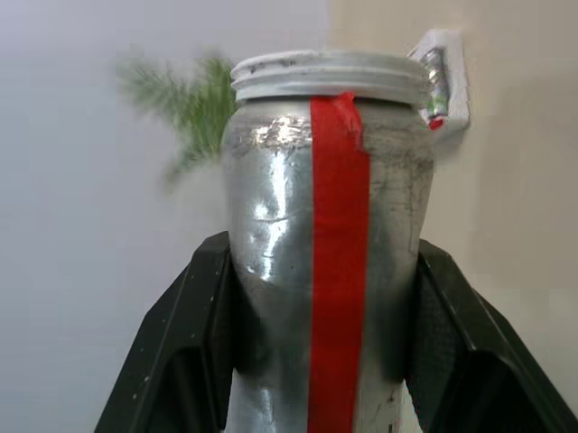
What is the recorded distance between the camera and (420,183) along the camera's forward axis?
66 mm

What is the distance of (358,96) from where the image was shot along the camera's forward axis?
6.2 centimetres

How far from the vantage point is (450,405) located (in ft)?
0.201

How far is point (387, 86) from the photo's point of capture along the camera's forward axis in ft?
0.204

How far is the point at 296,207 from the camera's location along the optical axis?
0.061 meters

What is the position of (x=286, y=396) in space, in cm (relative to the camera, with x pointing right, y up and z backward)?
(0.0, -3.5, -7.0)

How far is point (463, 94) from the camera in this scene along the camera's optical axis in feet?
0.556

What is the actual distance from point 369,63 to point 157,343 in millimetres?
60

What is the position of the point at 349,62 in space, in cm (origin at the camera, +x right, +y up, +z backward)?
(1.0, 2.7, -6.1)

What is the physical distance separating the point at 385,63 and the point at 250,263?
1.71 inches

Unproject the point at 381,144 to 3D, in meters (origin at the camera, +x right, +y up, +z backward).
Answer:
(0.016, 0.012, -0.061)

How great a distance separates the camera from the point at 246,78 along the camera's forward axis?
6.8 cm

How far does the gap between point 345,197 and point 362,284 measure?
16 mm

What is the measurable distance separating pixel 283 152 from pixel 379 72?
0.86 inches

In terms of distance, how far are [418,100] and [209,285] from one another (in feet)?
0.173

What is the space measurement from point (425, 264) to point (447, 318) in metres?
0.013

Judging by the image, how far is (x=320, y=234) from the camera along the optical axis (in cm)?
6.1

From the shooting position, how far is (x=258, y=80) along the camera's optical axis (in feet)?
0.216
